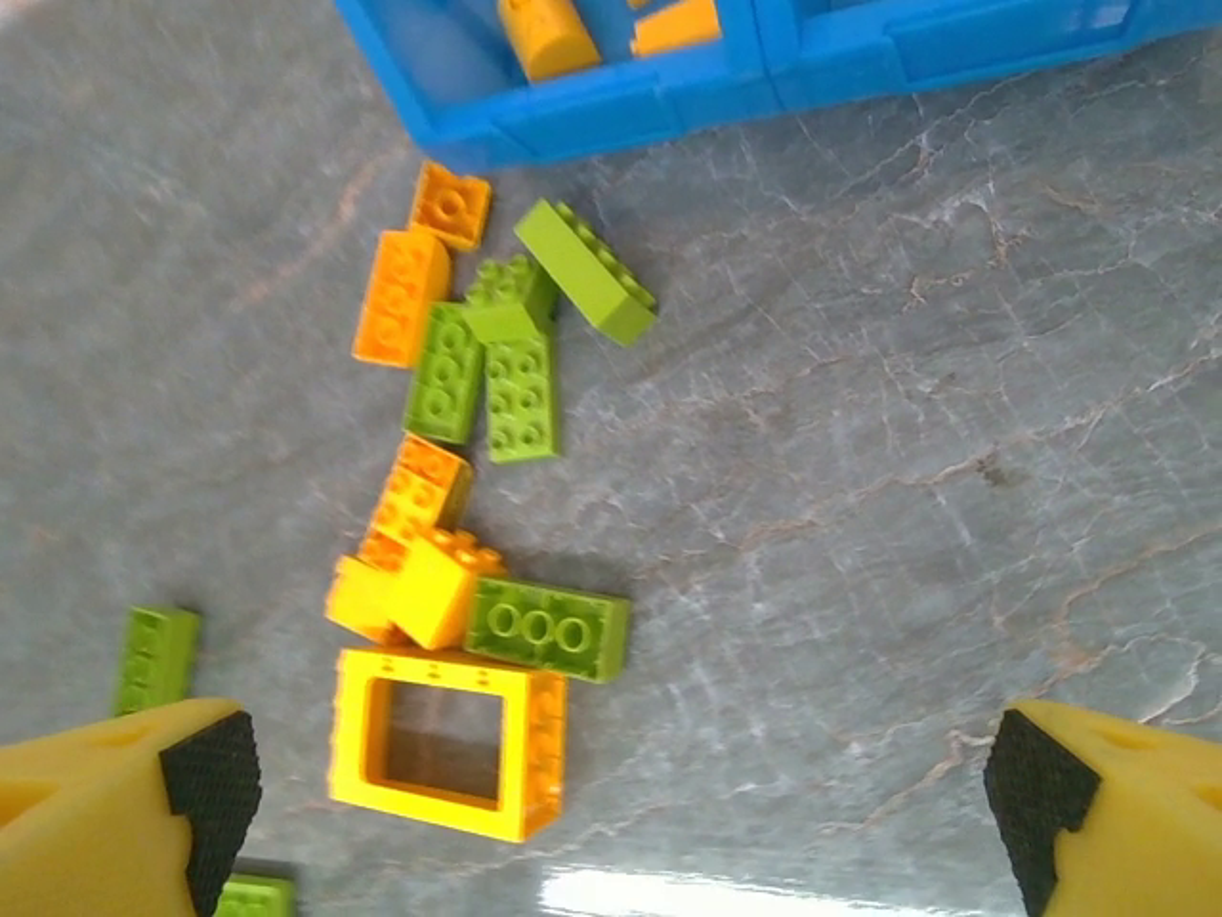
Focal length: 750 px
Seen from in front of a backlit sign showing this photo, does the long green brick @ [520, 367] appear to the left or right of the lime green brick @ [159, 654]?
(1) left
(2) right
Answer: (2)
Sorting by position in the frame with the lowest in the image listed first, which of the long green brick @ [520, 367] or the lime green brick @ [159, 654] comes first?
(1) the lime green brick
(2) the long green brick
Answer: (1)
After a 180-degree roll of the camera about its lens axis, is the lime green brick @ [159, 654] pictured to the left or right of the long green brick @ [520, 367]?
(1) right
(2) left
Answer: (1)
